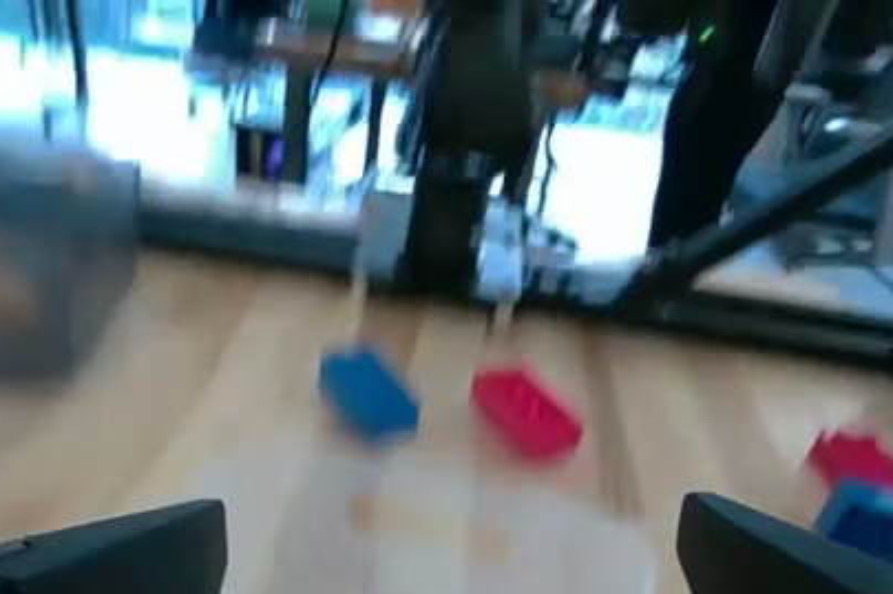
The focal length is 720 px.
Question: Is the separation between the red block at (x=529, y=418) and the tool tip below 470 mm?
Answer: Yes

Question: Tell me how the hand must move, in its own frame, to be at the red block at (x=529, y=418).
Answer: Right: 67 mm, down: 88 mm, forward: 273 mm

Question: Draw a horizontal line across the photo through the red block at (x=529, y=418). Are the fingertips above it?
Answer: No

